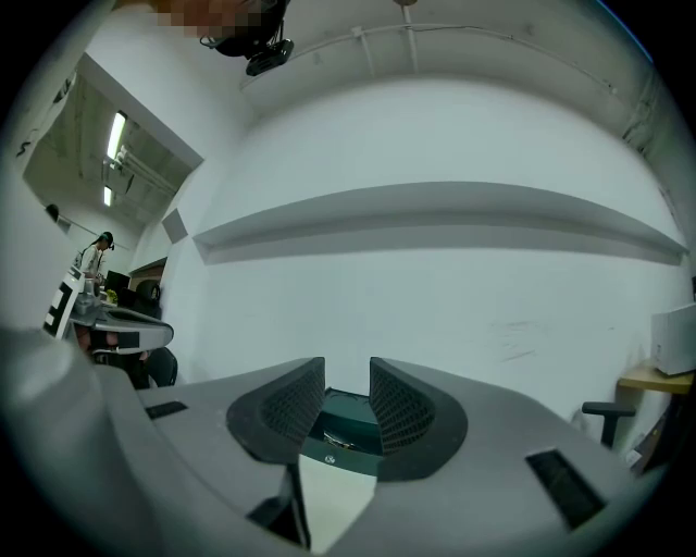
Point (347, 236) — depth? 25.9in
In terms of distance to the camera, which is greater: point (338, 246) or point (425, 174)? point (338, 246)
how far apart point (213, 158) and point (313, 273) 57.5in
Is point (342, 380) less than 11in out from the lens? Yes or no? no
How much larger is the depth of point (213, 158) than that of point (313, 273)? 13.2in
